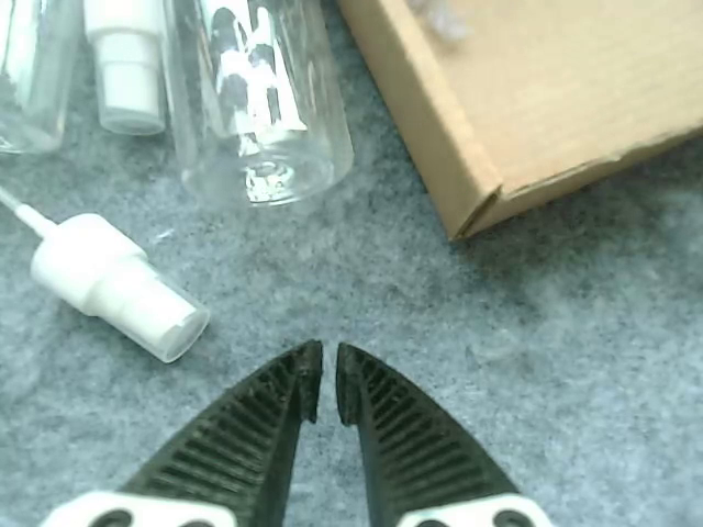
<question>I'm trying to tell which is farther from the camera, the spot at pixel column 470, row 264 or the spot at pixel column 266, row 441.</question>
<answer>The spot at pixel column 470, row 264, it's more distant.</answer>
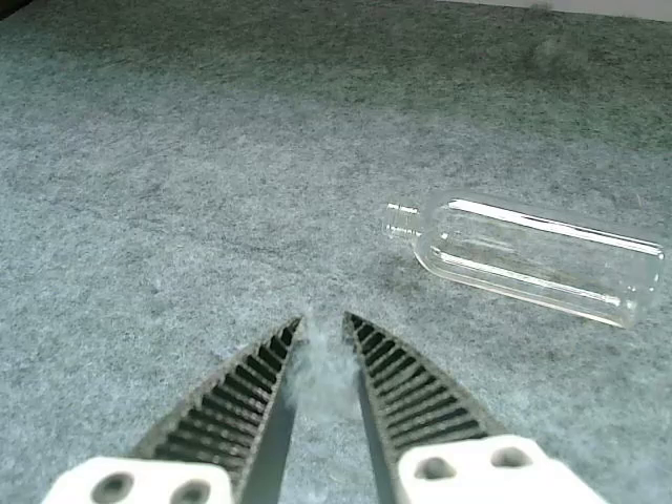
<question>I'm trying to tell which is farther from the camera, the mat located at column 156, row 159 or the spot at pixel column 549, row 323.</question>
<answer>The mat located at column 156, row 159, it's more distant.</answer>
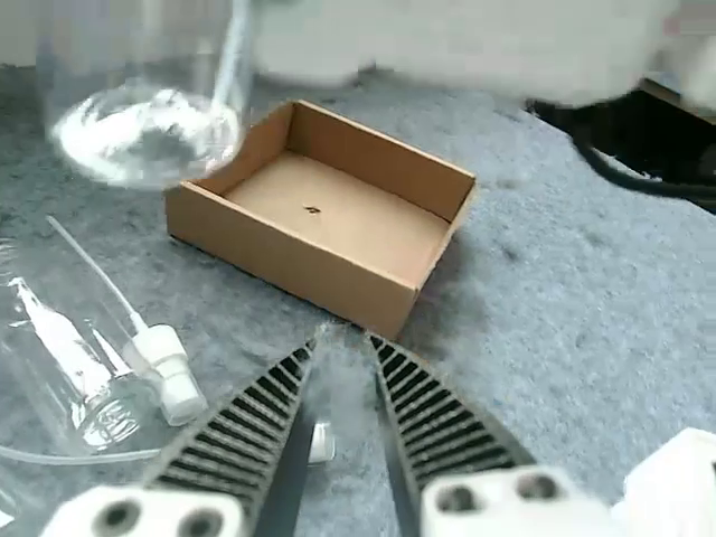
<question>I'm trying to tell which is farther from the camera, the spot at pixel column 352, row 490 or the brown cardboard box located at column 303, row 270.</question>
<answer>The brown cardboard box located at column 303, row 270, it's more distant.</answer>
